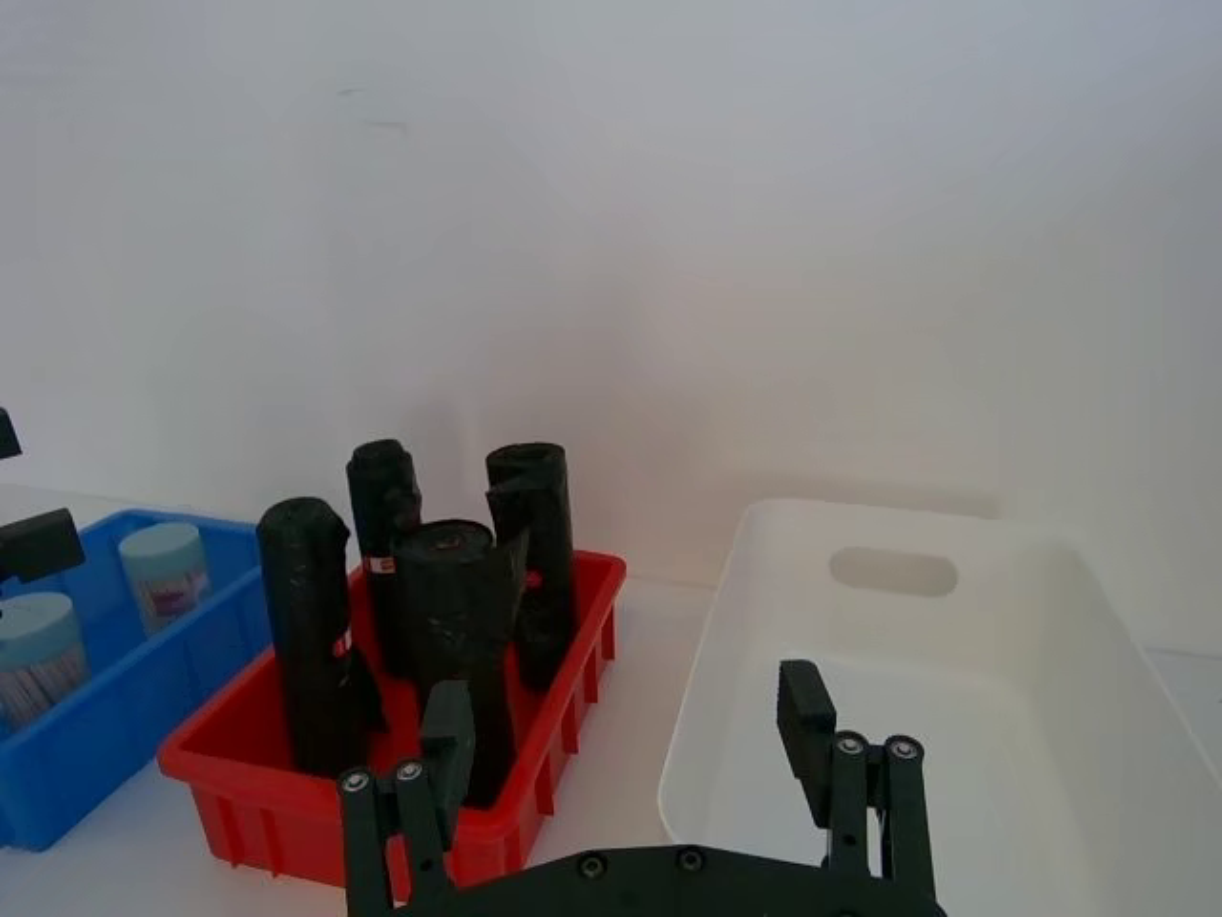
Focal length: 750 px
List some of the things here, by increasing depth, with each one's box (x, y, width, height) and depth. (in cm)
black plastic bag roll: [395, 520, 130, 288], 33.5 cm
red plastic basket: [158, 552, 468, 348], 35.2 cm
blue plastic basket: [0, 510, 269, 340], 38.1 cm
black plastic bag roll: [256, 499, 128, 279], 39.5 cm
white plastic bin: [659, 501, 563, 416], 39.6 cm
black plastic bag roll: [487, 443, 90, 249], 43.1 cm
black plastic bag roll: [348, 439, 74, 239], 45.1 cm
clear container with lid: [118, 522, 92, 114], 50.6 cm

